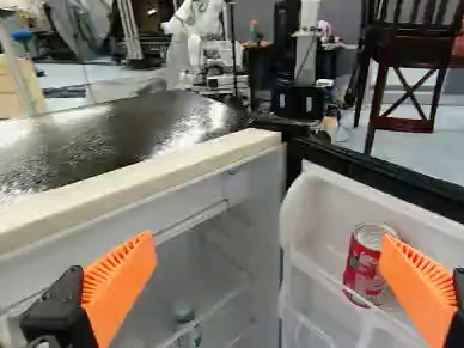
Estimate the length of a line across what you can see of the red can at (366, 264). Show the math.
True size ≈ 10.9 cm
Opposite edges: (356, 304), (378, 223)
Size in the image = √((378 − 356)² + (304 − 223)²) = 84 px
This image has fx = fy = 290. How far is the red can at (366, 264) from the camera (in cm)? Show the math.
Depth = focal length × true size ÷ size in the image = 290 × 10.9 ÷ 84 = 37.6 cm
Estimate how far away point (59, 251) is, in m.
0.345
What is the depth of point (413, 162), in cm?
215.6
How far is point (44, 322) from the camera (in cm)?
10.5
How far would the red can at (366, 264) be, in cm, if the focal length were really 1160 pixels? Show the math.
Depth = focal length × true size ÷ size in the image = 1160 × 10.9 ÷ 84 = 150.5 cm
